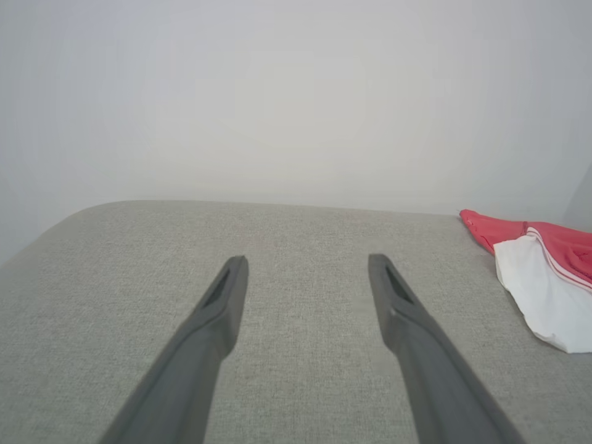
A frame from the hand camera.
The 3D distance between the surface at (132,21) and the garment @ (586,290) comes to 69.9 cm.
The estimated distance from the surface at (495,180) to the surface at (139,277) is 68.9 cm.
In terms of distance to the camera, between the garment @ (586,290) and the surface at (264,347) the larger belongs to the garment @ (586,290).
The vector from the surface at (416,348) to the surface at (514,384) has a length of 23.0 cm.
In the comparison between the surface at (531,282) and the surface at (416,348), the closer to the camera is the surface at (416,348).
The surface at (514,384) sits 22.1 cm from the camera.
